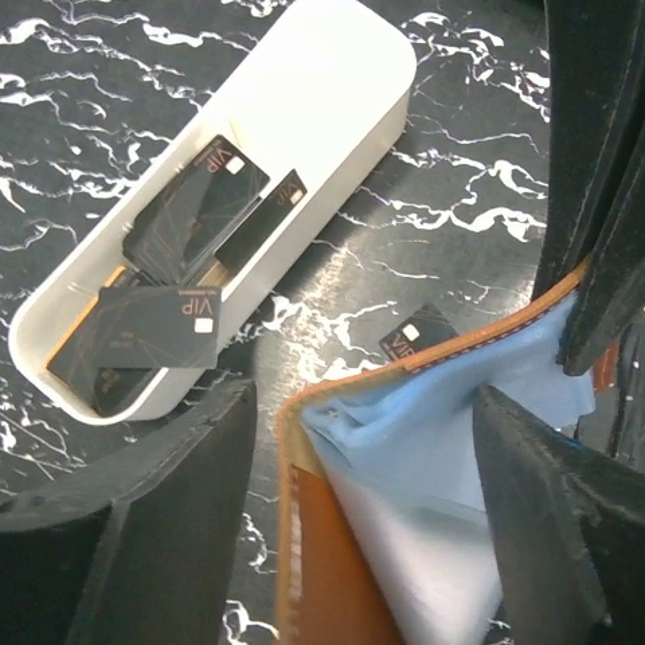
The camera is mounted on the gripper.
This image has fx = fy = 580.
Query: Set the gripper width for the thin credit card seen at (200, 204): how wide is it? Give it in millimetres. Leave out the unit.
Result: 54
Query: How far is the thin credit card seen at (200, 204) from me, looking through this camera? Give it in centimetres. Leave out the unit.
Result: 40.5
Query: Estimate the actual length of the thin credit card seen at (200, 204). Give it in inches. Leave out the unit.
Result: 4.2
